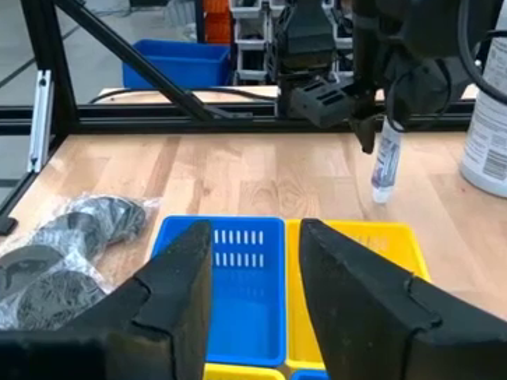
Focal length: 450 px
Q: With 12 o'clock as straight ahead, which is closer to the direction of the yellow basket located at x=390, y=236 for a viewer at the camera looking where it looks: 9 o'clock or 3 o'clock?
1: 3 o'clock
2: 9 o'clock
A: 1
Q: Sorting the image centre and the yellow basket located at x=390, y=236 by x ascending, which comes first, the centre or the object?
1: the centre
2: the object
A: 1
